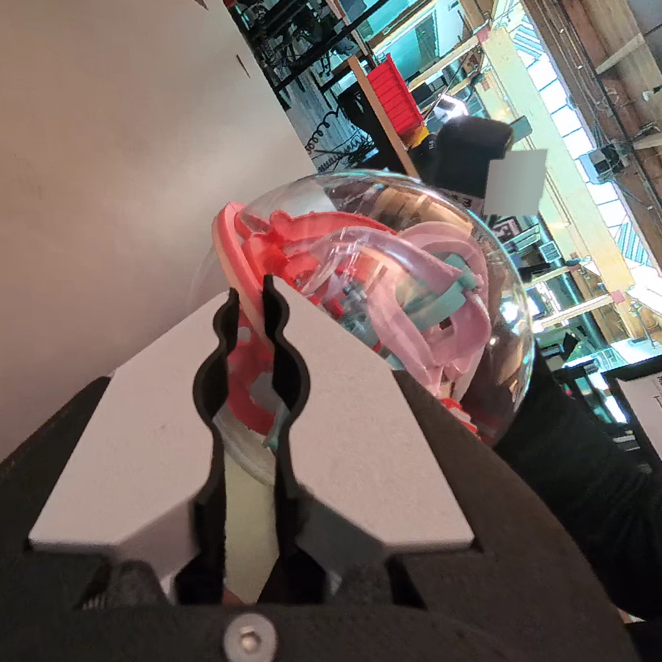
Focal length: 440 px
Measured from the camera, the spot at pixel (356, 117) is seventy-five inches away.
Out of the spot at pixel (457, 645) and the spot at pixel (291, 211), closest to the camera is the spot at pixel (457, 645).
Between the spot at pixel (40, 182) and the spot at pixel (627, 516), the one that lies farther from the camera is the spot at pixel (627, 516).
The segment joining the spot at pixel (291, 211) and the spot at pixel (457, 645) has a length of six inches.
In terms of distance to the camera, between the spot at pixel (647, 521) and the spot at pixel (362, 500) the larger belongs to the spot at pixel (647, 521).
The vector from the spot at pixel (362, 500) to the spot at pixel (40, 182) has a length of ten inches.
